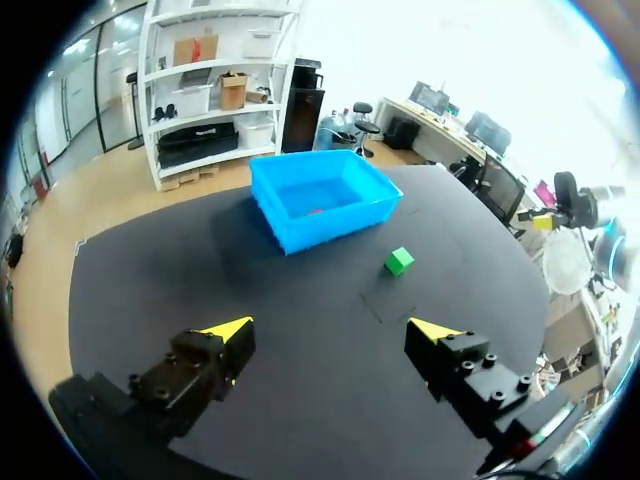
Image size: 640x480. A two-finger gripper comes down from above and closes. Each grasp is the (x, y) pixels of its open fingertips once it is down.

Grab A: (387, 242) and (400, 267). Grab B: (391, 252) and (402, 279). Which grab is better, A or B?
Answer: B

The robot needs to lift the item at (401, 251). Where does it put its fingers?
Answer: [[387, 254], [405, 276]]

